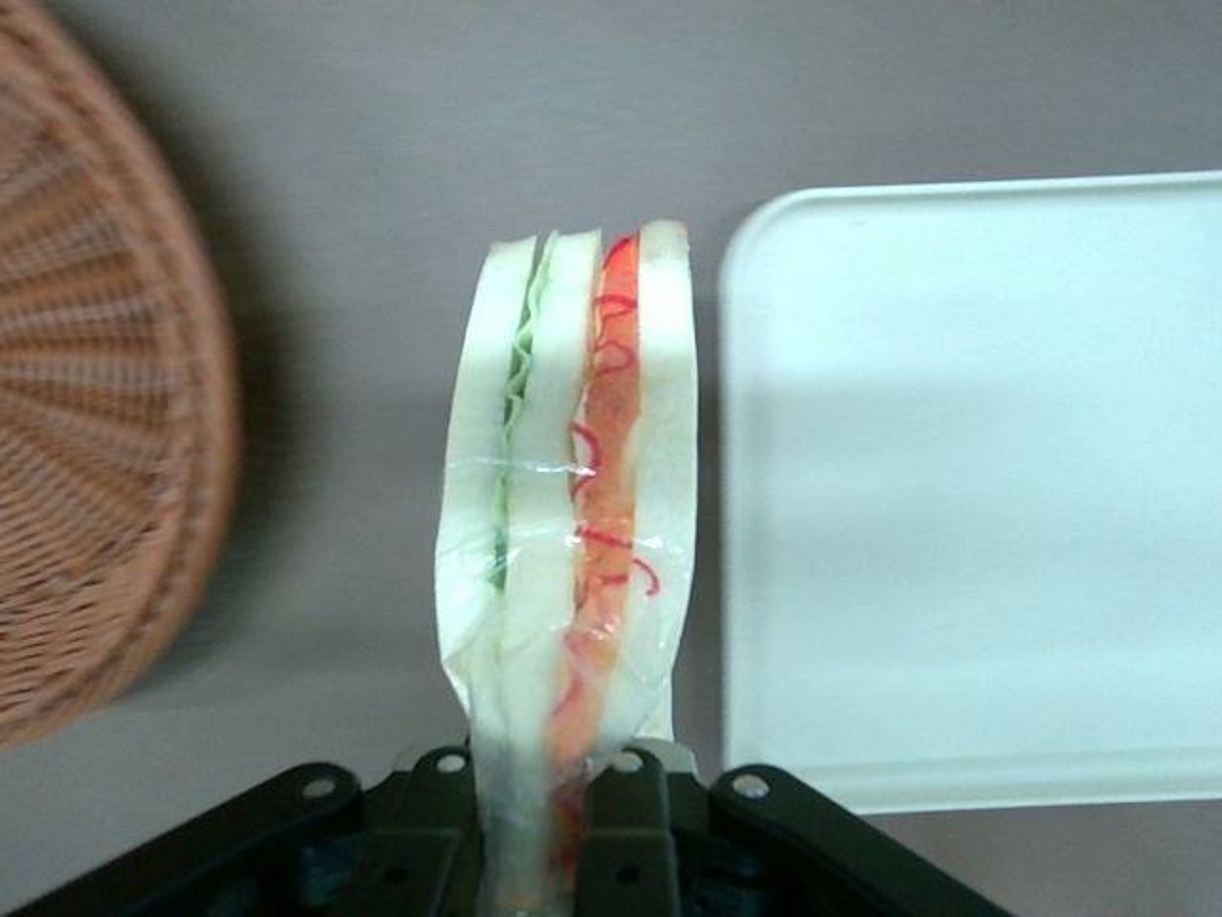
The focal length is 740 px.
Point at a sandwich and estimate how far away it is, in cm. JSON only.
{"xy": [573, 518], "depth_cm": 13.3}
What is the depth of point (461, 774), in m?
0.115
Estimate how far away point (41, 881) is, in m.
0.352
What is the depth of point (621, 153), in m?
0.270
